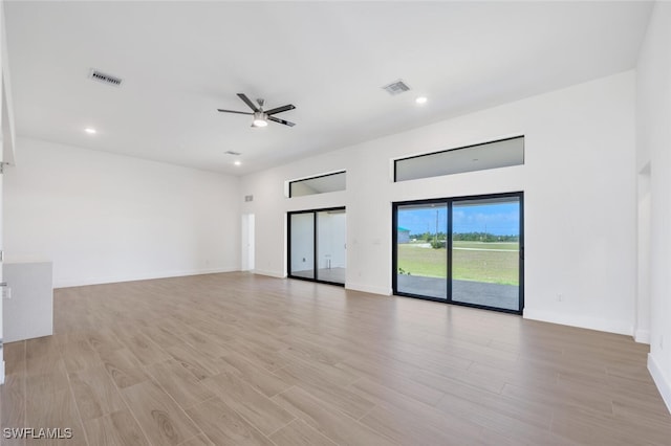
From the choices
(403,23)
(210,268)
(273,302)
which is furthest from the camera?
(210,268)

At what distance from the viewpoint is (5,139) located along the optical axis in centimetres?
397

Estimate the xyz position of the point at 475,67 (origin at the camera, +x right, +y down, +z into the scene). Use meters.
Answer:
(1.70, -1.90, 3.47)

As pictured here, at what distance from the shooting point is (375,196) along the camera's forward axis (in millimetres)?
6129

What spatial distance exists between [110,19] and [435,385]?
446 centimetres

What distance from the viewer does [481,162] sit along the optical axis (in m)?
4.86

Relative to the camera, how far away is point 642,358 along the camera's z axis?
287 cm

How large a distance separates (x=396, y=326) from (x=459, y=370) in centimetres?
130

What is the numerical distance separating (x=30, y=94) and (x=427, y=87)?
5710 mm

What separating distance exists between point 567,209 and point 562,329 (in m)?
1.61

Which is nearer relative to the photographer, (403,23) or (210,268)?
(403,23)

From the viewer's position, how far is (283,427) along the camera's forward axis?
1.87 meters

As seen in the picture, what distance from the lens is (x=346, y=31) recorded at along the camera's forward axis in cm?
288

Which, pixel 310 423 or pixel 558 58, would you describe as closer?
pixel 310 423

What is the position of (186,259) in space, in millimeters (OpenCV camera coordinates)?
(-4481, 1085, 8547)

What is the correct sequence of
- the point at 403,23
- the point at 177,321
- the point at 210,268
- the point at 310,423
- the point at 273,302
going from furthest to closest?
the point at 210,268 → the point at 273,302 → the point at 177,321 → the point at 403,23 → the point at 310,423

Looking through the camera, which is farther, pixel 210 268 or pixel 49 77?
pixel 210 268

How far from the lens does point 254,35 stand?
2.92 m

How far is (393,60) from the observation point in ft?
10.9

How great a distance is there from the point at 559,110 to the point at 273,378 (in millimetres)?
4981

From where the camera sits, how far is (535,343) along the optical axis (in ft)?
10.7

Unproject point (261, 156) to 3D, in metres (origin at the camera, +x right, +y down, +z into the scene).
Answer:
(-1.95, -1.76, 7.52)

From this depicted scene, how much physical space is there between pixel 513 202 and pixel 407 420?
3.90 metres
